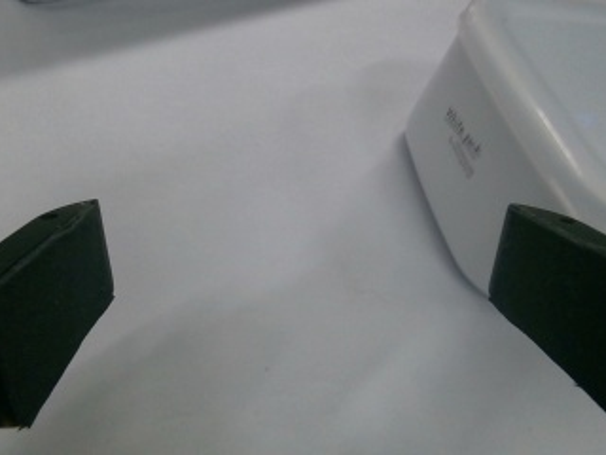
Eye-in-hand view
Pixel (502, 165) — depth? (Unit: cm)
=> 13.3 cm
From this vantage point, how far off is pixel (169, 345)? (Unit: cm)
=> 11.7 cm
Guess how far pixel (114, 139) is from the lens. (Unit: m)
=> 0.152 m
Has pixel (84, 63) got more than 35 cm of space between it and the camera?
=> No
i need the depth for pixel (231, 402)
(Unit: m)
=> 0.114 m
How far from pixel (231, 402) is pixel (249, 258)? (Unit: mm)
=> 47 mm
